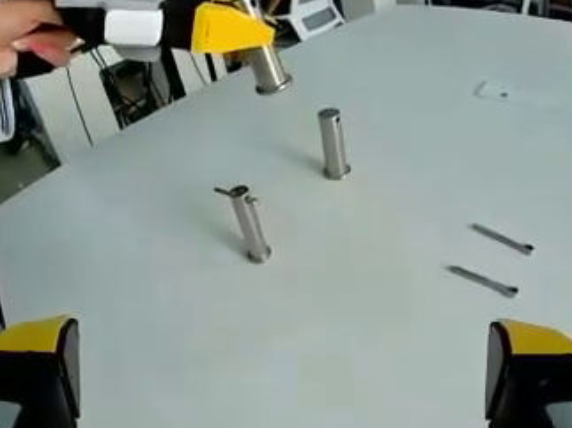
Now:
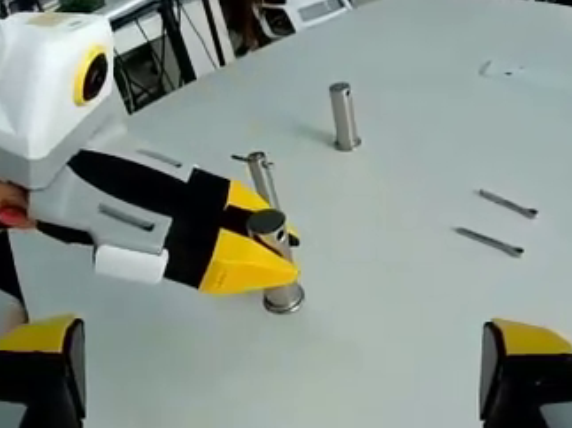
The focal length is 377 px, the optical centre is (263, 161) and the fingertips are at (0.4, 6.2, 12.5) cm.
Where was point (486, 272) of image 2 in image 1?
[479, 313]
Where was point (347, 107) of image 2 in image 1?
[337, 133]
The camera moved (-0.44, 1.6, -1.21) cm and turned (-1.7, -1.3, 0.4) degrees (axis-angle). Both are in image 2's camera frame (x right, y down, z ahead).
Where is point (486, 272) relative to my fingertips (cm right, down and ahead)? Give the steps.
In image 1: (479, 313)
Lens distortion: too large to triangulate
Estimated depth ≈ 20.0 cm
Right of the camera ≈ 14.0 cm
Down from the camera ≈ 7.0 cm
Offset = (right, down, depth) − fingertips = (14.0, 7.0, 20.0) − (0.4, 6.2, 12.5) = (13.6, 0.8, 7.5) cm
Is that point where the fingertips would close? no
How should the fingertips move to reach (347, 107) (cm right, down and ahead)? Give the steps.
In image 1: (337, 133)
Lens distortion: too large to triangulate
Estimated depth ≈ 33.5 cm
Right of the camera ≈ 7.7 cm
Down from the camera ≈ -5.0 cm
Offset = (right, down, depth) − fingertips = (7.7, -5.0, 33.5) − (0.4, 6.2, 12.5) = (7.3, -11.2, 21.0) cm
Is that point where the fingertips would close? no
